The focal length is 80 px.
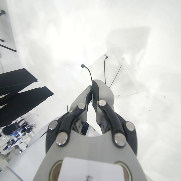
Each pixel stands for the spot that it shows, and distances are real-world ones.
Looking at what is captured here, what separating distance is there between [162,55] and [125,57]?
56 mm

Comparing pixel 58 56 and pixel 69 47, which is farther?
pixel 58 56

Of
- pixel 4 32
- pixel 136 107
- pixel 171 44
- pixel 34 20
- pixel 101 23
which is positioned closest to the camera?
pixel 171 44

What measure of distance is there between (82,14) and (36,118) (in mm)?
4118

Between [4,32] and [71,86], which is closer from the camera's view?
[71,86]

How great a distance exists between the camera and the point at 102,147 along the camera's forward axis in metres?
0.059

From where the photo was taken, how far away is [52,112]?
2.332 metres

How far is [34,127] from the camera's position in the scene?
4.023 metres

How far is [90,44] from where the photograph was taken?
0.169 m

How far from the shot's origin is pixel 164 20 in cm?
10.2

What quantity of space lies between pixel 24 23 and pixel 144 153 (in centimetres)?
56.5

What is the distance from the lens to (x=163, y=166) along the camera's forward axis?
0.239 meters

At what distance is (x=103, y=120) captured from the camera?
8.5cm

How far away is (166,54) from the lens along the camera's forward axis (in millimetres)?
119

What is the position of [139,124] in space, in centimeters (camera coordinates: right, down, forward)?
(13.1, 9.0, 20.8)

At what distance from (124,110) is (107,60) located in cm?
14.3

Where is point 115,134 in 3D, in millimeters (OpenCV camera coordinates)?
(20, 34, 63)
